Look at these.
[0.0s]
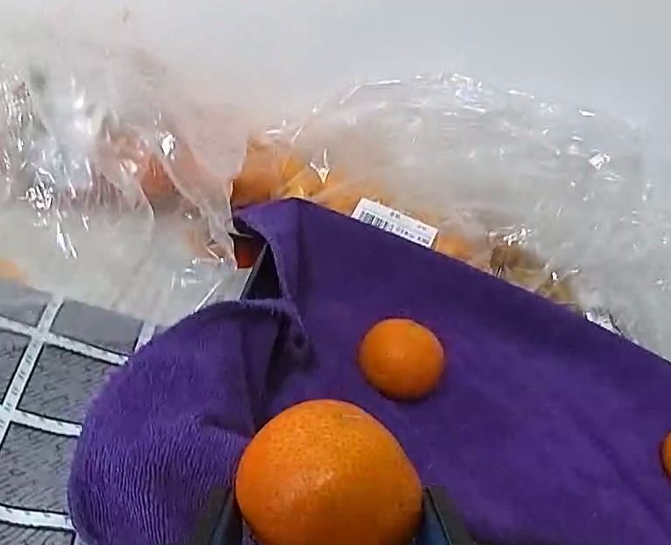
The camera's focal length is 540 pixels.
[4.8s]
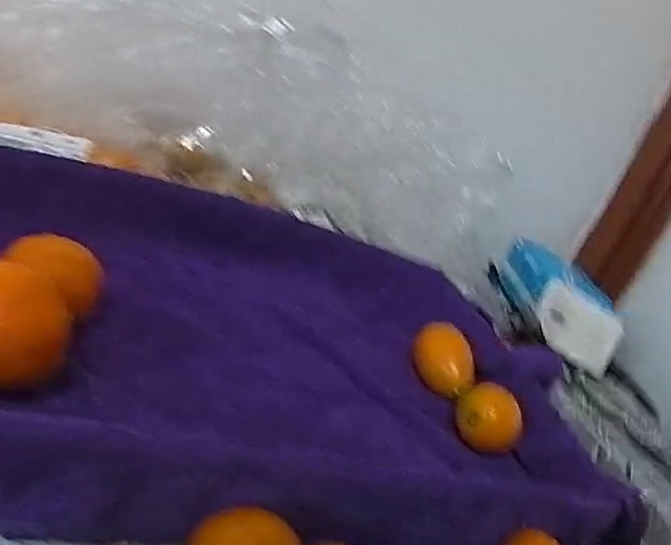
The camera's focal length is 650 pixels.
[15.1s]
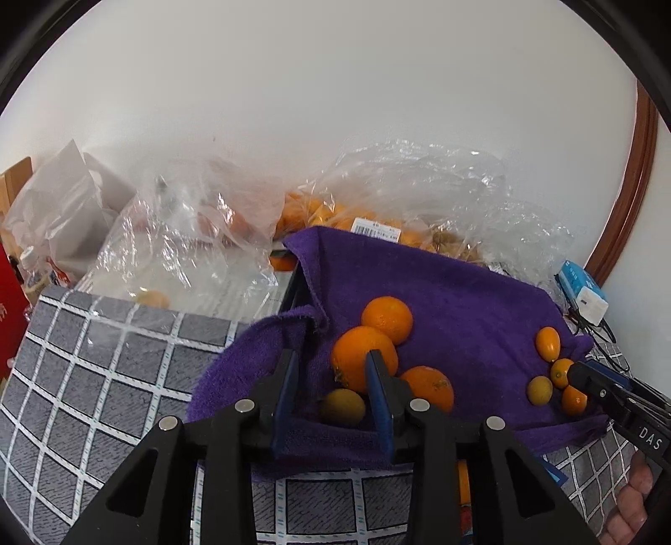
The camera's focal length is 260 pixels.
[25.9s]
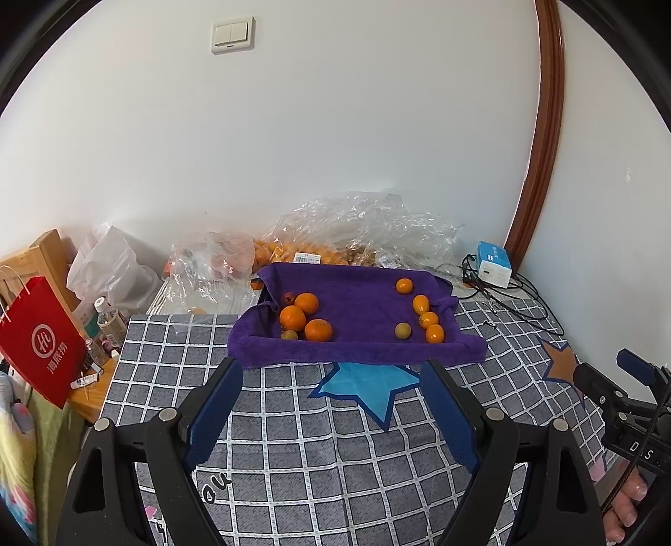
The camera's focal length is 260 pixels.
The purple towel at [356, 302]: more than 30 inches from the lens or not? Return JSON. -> {"estimate": false}
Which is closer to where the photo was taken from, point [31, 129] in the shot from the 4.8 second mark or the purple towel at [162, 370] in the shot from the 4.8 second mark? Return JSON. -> {"estimate": "purple towel at [162, 370] in the shot from the 4.8 second mark"}
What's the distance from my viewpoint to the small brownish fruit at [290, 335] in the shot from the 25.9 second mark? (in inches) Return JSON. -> {"estimate_in": 14.6}
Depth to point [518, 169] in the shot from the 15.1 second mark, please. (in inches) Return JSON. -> {"estimate_in": 12.7}
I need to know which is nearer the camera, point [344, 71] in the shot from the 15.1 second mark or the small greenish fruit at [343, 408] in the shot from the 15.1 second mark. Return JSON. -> {"estimate": "small greenish fruit at [343, 408] in the shot from the 15.1 second mark"}
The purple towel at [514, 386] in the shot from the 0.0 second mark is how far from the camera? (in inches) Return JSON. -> {"estimate_in": 11.8}
